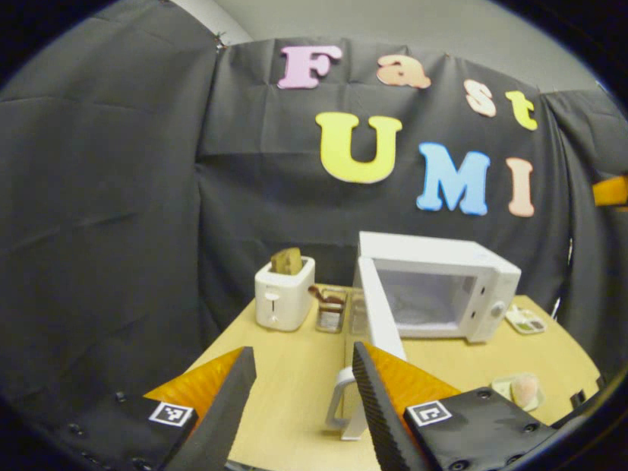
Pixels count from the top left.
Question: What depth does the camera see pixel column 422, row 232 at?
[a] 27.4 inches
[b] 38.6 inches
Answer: [b]

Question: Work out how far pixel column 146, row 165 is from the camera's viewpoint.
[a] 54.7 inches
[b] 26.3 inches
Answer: [b]

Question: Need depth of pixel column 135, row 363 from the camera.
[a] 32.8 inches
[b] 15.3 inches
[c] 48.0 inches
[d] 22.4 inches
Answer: [d]

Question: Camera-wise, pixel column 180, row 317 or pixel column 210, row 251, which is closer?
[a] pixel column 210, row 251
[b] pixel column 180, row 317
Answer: [b]

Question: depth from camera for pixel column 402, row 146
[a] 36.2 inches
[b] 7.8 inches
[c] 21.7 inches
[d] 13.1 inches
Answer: [a]

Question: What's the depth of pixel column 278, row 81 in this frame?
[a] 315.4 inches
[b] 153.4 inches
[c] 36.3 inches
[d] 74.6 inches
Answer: [c]

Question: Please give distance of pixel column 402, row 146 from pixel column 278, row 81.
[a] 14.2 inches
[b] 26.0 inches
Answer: [b]

